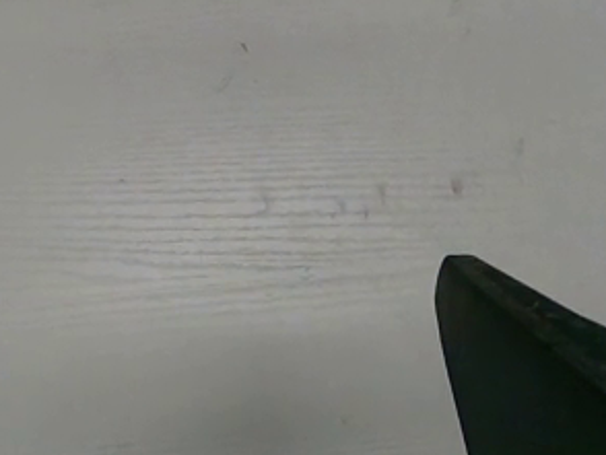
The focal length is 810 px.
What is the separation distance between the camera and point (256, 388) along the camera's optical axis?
1.032ft

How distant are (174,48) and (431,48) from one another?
10.5 centimetres

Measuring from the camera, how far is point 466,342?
13.5 cm

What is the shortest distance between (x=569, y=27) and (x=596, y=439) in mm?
276

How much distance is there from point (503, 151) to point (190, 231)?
0.13 m

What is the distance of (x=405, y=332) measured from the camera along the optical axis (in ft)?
1.05

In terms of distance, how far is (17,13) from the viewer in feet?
1.06

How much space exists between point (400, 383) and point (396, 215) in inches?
2.57

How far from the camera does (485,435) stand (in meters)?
0.13

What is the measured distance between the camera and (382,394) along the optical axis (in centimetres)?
31.7

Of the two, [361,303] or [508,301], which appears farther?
[361,303]

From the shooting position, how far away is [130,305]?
1.034ft

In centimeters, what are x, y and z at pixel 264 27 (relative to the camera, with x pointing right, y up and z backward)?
(-1.6, 8.2, -32.7)

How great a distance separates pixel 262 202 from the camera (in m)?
0.32

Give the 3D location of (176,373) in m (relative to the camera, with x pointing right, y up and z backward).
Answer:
(-0.049, -0.056, -0.314)

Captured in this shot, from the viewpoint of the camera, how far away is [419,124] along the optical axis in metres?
0.33

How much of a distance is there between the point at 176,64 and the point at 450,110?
113mm

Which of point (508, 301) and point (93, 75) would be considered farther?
point (93, 75)

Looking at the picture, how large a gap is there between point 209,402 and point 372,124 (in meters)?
0.13

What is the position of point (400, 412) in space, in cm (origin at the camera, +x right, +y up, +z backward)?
(3.7, -7.0, -31.7)
